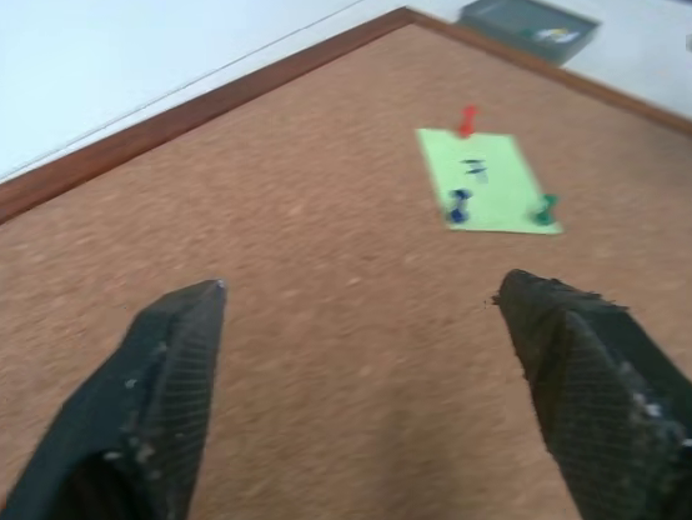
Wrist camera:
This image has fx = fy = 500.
[request] How far are the spot at (416, 24) and the spot at (344, 433) from each other? I need it in m. Roughly is fine. Number only.
[reply] 0.31
[request] depth check: the spot at (588, 89) vs the spot at (680, 393), which is farther
[reply] spot at (588, 89)
[request] i need the depth for the spot at (4, 114)
I need it in m. Roughly is fine. Number only.
[reply] 0.23
[request] The spot at (588, 89) to the spot at (394, 25), how far? I need it in m. Roughly is fine. Number only.
[reply] 0.14
[request] Which one is more in the foreground, the spot at (119, 181) or the spot at (344, 433)?
[reply] spot at (344, 433)
[request] I'd like the distance from the camera to the spot at (416, 24). I need it in m. Roughly is fine. Number only.
[reply] 0.35
